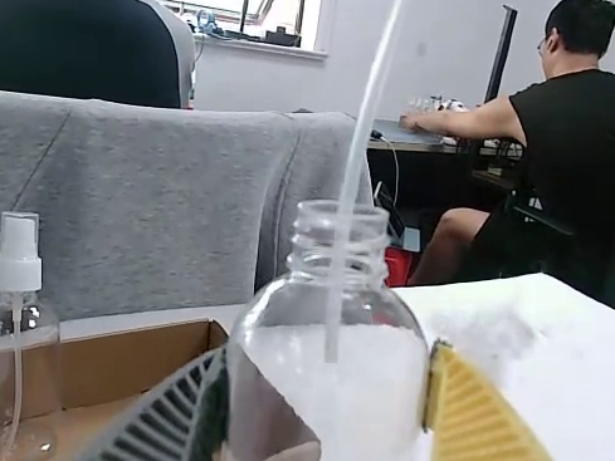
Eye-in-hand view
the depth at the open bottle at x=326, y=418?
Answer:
Approximately 10.9 cm
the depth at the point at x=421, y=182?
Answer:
Approximately 227.2 cm
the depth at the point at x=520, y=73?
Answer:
Approximately 320.2 cm
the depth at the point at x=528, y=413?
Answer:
Approximately 44.7 cm
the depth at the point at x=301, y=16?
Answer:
Approximately 283.9 cm
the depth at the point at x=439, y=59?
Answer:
Approximately 303.0 cm
